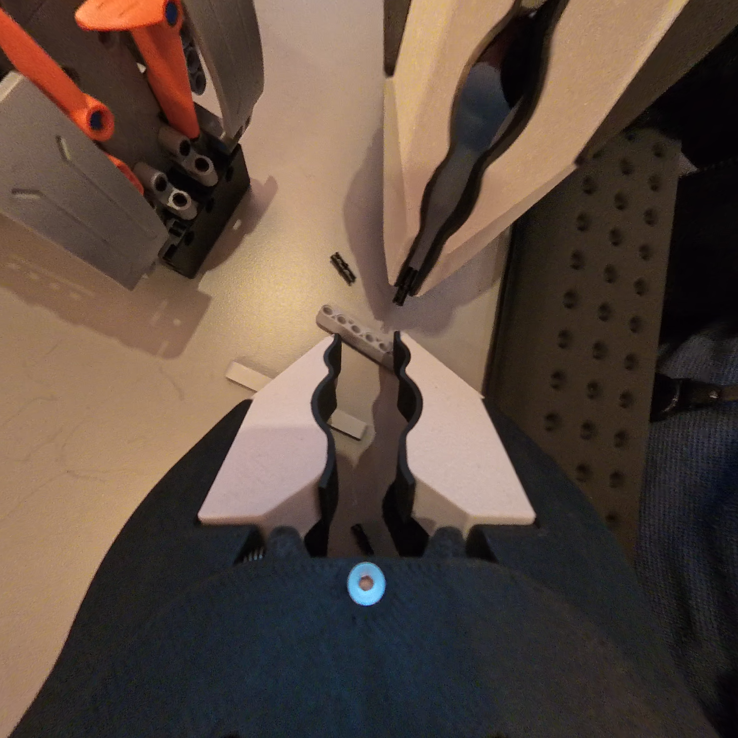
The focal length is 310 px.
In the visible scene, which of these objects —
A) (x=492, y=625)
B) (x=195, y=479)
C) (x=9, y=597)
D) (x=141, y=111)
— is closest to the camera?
(x=492, y=625)

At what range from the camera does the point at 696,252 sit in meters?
0.195

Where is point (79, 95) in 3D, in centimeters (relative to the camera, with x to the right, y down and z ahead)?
(-6.1, -5.7, 6.5)

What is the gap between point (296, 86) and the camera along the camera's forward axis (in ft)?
0.521

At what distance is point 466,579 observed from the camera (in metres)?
0.050

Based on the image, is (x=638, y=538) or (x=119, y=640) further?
(x=638, y=538)

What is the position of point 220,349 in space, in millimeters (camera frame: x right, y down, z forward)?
(-70, -9, 145)

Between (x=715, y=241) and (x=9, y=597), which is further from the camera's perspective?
(x=715, y=241)

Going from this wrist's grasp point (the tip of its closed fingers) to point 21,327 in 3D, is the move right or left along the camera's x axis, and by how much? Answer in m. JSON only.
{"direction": "left", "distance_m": 0.144}

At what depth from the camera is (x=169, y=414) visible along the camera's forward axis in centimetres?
13.9

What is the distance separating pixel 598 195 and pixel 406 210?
13.8 cm

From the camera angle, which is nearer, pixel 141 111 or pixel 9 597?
pixel 141 111

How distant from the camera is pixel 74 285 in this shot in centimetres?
13.3

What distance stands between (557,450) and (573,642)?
132 millimetres

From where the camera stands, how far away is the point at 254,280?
150 millimetres

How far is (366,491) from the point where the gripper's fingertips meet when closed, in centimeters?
7.8

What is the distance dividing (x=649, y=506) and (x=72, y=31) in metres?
0.299

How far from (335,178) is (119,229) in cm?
11.0

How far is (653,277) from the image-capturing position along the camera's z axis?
17.7cm

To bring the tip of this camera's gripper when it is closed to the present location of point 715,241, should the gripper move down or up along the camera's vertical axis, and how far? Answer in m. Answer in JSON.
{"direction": "up", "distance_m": 0.061}

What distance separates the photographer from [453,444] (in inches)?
3.09

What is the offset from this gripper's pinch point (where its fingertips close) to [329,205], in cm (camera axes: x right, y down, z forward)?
(-2.1, -6.9, 0.8)

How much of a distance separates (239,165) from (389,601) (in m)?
0.161

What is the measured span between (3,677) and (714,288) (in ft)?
1.312

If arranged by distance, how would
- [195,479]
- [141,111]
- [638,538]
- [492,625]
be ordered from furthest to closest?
[638,538], [141,111], [195,479], [492,625]

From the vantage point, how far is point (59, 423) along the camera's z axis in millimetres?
130

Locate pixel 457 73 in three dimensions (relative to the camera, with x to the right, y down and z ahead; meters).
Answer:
(0.024, -0.081, 0.085)
